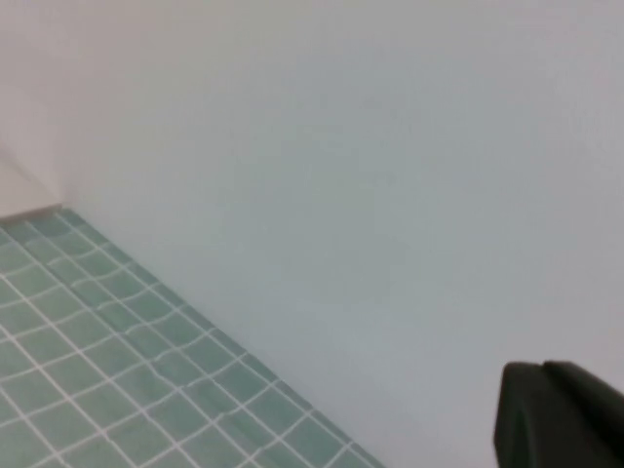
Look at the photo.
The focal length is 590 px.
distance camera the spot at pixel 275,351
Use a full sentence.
The distance from the camera to the spot at pixel 275,351 is 57.7 cm.
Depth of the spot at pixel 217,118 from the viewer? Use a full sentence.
The distance between the lens and the spot at pixel 217,118 is 51.6 cm.
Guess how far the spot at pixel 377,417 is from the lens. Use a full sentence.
The spot at pixel 377,417 sits 51.2 cm from the camera.
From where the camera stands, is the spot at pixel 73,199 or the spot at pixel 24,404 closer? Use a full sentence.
Weighing the spot at pixel 73,199 against the spot at pixel 24,404 for camera distance, the nearer is the spot at pixel 24,404.
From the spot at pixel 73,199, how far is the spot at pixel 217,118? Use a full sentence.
The actual distance between the spot at pixel 73,199 and the spot at pixel 217,118 is close to 30.1 cm.
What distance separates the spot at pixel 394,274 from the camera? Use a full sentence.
From the lens, the spot at pixel 394,274 is about 44.7 cm away.
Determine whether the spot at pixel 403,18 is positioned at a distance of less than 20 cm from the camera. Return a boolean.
False
